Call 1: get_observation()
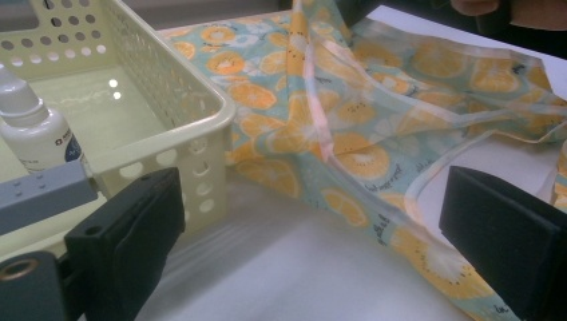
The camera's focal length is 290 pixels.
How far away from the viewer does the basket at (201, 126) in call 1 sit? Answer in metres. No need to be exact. 0.12
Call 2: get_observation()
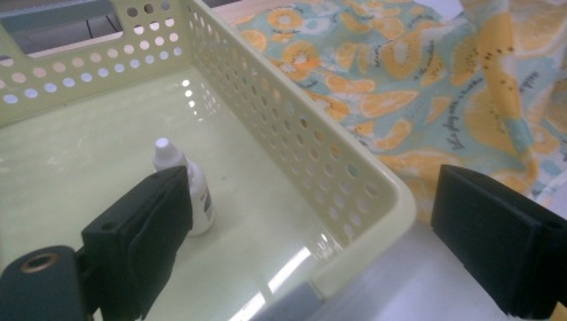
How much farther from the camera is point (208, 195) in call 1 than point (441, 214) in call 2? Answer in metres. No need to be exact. 0.08
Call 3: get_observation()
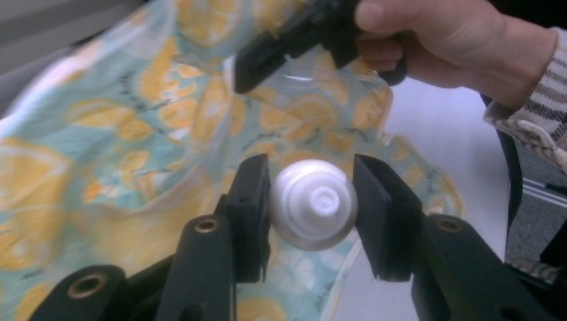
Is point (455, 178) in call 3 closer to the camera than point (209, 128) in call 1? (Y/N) N
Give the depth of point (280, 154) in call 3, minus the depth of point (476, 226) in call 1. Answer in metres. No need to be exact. 0.24
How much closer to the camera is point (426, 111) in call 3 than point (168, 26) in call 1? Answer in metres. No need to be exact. 1.08
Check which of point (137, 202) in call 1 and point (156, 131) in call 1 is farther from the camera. point (156, 131) in call 1
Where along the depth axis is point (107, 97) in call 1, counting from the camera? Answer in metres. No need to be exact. 0.29
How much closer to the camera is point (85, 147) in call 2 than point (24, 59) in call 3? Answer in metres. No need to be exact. 0.99
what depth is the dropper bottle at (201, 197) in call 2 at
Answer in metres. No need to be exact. 0.17
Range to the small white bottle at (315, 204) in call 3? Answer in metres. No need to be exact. 0.09
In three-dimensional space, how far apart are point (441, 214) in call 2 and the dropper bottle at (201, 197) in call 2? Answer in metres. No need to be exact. 0.13
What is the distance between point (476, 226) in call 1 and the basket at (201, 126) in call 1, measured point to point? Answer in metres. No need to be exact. 0.10
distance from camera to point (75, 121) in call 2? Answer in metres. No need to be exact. 0.26
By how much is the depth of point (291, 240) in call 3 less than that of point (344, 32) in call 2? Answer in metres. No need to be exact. 0.27
